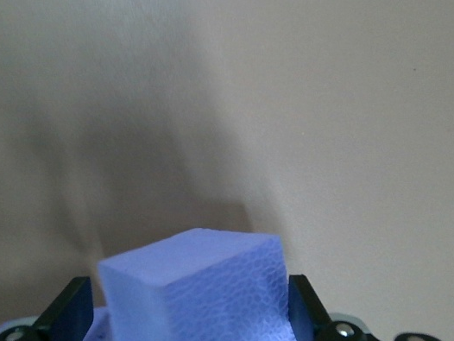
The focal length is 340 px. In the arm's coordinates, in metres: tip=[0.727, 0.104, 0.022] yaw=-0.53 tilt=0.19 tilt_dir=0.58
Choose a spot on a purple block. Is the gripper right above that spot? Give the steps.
Purple block: pixel (203, 297)
Going straight down, the gripper lands at: (190, 281)
Gap right in the image ≈ 0.003 m
Gap up in the image ≈ 0.006 m, after correcting for the viewing angle (in raw pixels, the point is below the landing spot)
Image right, in the arm's axes = (cos(yaw), sin(yaw)) = (cos(-0.53), sin(-0.53)) = (0.863, -0.506)
Image up, in the arm's axes = (-sin(yaw), cos(yaw)) = (0.506, 0.863)
Move = gap right × image right + gap up × image up = 0.003 × (0.863, -0.506) + 0.006 × (0.506, 0.863) = (0.006, 0.004) m
Target = tip + move = (0.727, 0.104) + (0.006, 0.004) = (0.733, 0.108) m
Length of the move = √(0.006² + 0.004²) = 0.007 m
Lined up (within 0.02 m)? 0.007 < 0.02, so yes
